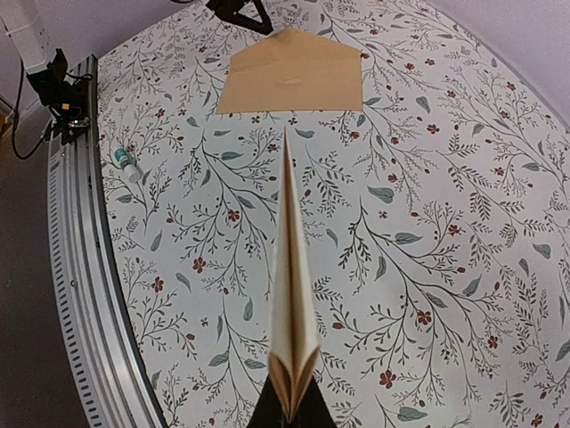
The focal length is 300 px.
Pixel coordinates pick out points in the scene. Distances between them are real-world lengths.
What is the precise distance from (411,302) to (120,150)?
0.46 metres

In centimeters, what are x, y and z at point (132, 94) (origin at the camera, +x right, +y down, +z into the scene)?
(-29.9, -22.9, 50.7)

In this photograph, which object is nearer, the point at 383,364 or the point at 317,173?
the point at 383,364

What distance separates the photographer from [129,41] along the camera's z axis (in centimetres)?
60.3

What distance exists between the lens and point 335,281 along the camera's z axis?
32.0cm

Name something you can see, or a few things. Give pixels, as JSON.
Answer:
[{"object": "letter", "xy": [293, 304]}]

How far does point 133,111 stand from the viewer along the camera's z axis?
48.5 cm

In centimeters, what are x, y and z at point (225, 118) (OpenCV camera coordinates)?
(-9.0, -14.0, 43.3)

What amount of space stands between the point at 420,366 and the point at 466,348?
2.17 inches

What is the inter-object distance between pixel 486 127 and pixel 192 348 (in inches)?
18.93

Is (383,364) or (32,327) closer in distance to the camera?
(383,364)

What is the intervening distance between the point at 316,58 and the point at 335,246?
308mm

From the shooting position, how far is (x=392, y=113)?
38.7 cm

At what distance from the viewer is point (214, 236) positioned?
0.36 metres

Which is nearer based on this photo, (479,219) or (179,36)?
(479,219)

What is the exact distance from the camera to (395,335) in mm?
287

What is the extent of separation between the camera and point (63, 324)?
352mm

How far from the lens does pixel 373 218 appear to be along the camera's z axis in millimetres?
339
